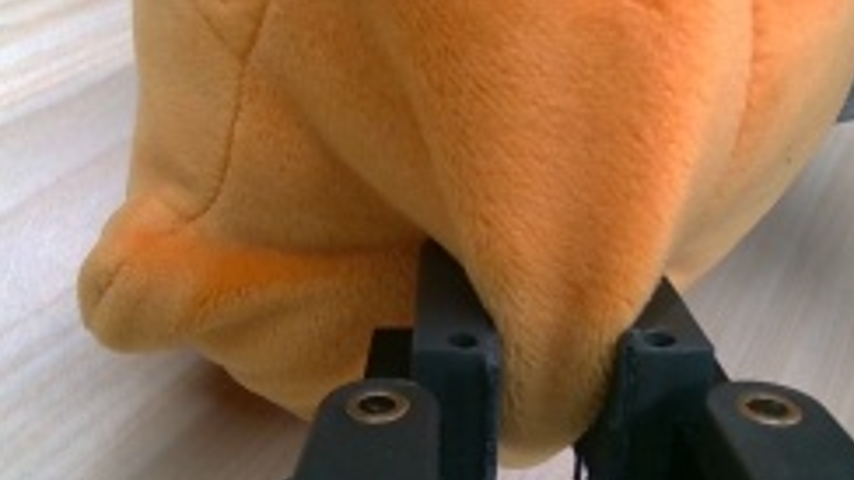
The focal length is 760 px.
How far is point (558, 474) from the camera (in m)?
0.168
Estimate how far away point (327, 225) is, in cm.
9.5
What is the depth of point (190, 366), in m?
0.148
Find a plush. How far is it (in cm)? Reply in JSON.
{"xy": [502, 36], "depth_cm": 7.2}
